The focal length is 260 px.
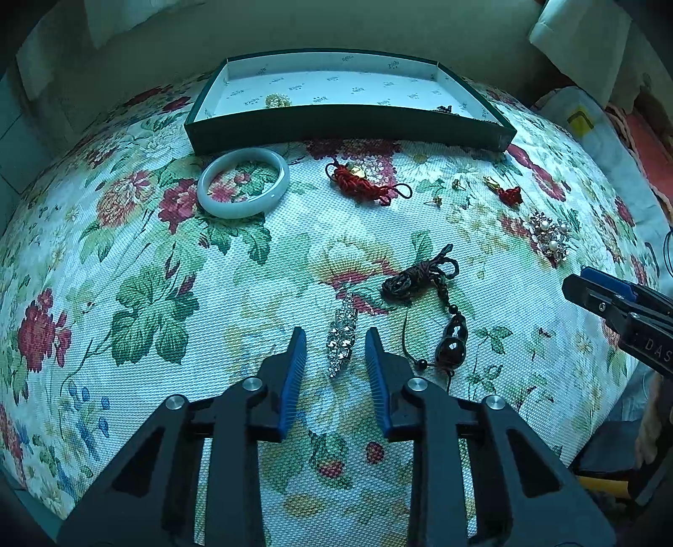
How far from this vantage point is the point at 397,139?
0.217 m

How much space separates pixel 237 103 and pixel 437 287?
0.281 metres

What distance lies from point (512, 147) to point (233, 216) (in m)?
0.335

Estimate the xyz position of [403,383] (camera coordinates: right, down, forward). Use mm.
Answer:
(23, 38, 80)

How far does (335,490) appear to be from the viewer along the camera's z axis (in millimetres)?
94

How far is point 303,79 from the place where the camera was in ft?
0.896

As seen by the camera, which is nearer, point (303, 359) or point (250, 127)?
point (303, 359)

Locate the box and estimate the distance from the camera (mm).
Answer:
[345, 122], 192 mm

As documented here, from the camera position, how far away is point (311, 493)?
93mm

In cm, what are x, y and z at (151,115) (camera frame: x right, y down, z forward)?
(-28.0, -23.6, 26.4)

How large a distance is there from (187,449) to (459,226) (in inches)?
7.88

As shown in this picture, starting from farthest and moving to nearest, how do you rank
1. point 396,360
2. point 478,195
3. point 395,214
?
1. point 478,195
2. point 395,214
3. point 396,360

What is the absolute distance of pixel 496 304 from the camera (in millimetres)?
148

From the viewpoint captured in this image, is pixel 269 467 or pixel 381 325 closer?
pixel 269 467

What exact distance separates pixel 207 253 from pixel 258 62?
0.313 meters

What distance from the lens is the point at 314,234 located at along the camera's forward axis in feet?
0.528

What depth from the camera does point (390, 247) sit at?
0.161 m

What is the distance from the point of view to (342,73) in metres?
0.292
